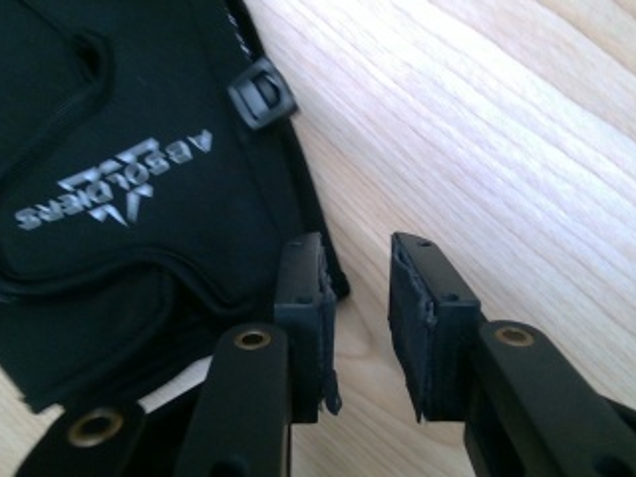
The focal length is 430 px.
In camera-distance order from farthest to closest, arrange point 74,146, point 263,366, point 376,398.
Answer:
point 376,398, point 74,146, point 263,366

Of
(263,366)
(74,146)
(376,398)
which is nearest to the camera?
(263,366)

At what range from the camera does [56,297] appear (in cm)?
10.6

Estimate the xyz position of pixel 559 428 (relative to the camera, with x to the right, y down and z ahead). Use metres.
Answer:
(0.029, 0.023, 0.051)

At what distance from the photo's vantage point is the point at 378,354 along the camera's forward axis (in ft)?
0.42

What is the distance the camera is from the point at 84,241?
105 mm

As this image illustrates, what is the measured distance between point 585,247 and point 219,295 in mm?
107

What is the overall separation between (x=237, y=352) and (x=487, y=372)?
0.126 ft

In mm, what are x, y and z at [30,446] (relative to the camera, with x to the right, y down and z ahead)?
(-88, 64, 132)

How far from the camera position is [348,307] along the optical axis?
13.0 centimetres

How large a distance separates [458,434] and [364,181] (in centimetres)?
7.9

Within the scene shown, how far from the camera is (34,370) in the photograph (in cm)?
10.7

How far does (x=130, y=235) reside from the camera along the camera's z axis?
106 millimetres

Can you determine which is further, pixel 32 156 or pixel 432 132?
pixel 432 132

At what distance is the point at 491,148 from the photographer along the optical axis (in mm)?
131

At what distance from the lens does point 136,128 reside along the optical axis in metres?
0.11

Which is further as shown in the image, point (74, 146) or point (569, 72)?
point (569, 72)

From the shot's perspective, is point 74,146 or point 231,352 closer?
point 231,352

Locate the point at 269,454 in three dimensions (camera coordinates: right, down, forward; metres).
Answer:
(-0.005, 0.024, 0.048)

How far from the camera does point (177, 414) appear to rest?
64 millimetres

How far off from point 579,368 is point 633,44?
10.0 centimetres

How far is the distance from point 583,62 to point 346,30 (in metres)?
0.07

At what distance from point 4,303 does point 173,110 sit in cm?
6.3
